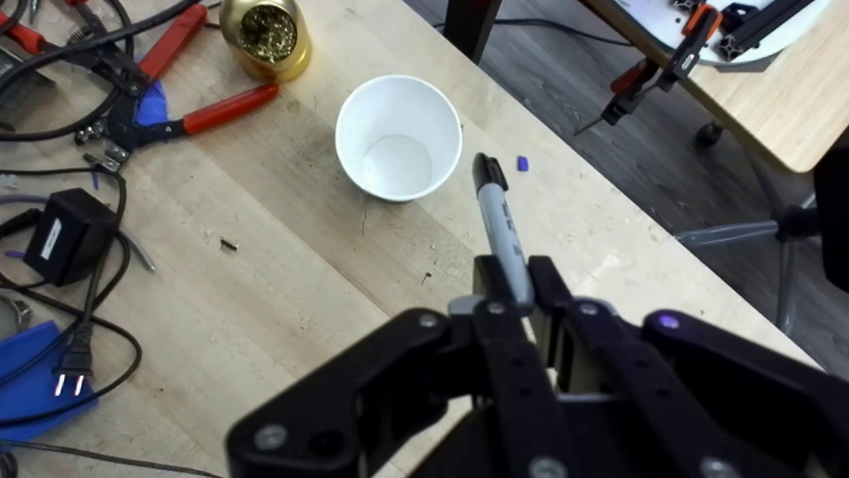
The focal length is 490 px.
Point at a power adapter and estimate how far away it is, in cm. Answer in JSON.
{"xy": [67, 235], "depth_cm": 37.6}
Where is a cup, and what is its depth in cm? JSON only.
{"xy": [398, 149], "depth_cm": 44.5}
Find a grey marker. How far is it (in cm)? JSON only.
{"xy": [501, 222], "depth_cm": 17.7}
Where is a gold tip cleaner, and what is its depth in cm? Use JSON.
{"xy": [268, 40], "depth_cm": 39.5}
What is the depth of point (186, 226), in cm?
42.7
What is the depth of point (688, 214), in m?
1.444
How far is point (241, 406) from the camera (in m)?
0.418
